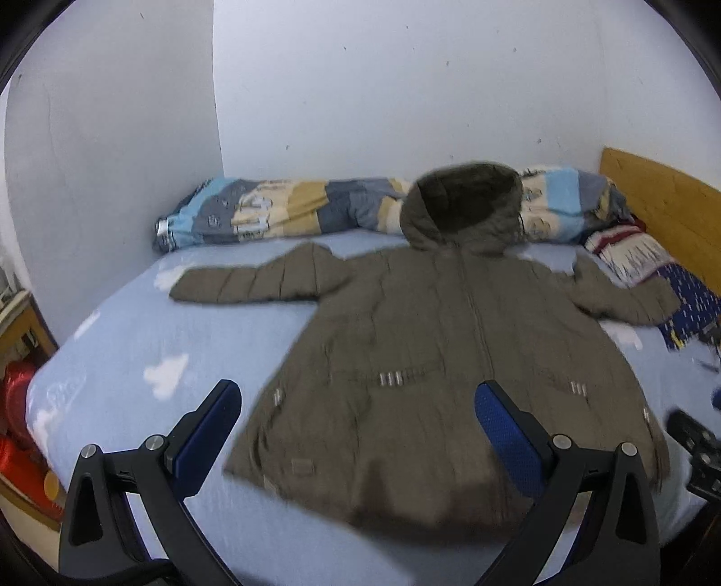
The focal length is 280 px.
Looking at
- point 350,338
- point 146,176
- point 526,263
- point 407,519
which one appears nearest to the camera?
point 407,519

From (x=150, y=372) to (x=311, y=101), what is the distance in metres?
1.13

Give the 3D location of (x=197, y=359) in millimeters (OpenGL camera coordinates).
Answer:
(-252, -90, -375)

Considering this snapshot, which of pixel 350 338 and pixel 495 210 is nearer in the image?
pixel 350 338

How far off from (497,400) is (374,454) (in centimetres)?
17.6

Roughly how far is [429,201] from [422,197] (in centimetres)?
2.2

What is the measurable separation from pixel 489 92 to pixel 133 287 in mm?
1452

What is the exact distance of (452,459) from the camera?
8.69 inches

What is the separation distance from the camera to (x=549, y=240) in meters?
0.69

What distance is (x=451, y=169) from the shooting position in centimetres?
50.4

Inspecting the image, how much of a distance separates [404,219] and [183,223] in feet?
2.23

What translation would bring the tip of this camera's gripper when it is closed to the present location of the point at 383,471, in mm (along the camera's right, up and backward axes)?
(22, -112, -78)

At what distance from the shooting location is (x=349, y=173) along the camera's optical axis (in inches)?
43.38

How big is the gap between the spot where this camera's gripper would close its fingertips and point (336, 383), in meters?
0.19

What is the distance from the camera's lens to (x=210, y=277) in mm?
554

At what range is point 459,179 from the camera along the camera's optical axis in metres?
0.52

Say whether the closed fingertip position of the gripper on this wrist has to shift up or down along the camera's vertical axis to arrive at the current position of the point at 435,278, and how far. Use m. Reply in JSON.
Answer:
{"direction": "up", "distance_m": 0.079}

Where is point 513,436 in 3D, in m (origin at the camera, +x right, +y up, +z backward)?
(0.049, -0.043, -0.071)

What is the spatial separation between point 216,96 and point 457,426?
1494mm

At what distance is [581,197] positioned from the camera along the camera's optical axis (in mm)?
598

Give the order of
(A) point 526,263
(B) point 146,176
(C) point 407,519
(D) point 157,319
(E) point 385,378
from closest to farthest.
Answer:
(C) point 407,519, (E) point 385,378, (D) point 157,319, (A) point 526,263, (B) point 146,176

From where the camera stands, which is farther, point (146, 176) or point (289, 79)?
point (289, 79)

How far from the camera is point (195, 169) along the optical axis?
3.014 ft

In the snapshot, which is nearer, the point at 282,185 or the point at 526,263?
the point at 526,263

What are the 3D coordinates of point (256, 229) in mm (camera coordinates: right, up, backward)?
(-301, 214, -758)

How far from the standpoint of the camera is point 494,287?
18.47 inches

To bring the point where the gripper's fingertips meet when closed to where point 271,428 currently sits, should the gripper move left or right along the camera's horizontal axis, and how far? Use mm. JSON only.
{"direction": "left", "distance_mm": 88}
